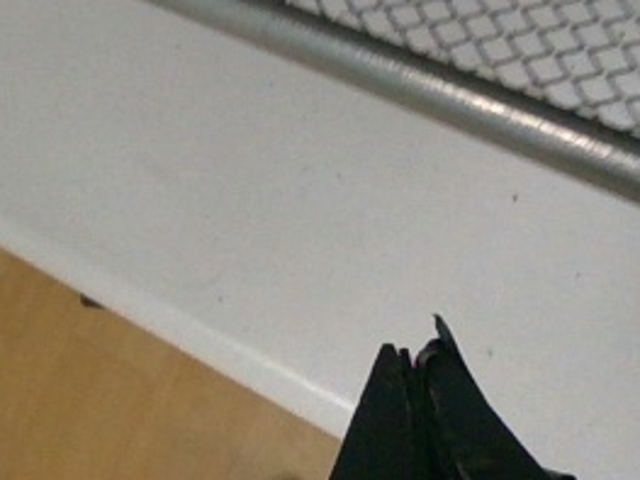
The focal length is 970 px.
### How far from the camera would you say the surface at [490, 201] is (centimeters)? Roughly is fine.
About 20 cm from the camera.

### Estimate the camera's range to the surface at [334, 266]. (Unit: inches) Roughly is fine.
That's 8 in.

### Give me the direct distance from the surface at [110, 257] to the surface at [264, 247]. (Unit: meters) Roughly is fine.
The distance is about 0.04 m.

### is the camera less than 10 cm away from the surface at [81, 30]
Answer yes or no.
No

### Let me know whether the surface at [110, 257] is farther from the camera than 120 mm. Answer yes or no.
Yes

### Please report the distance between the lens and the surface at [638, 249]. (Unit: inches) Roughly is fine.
Roughly 7 in.

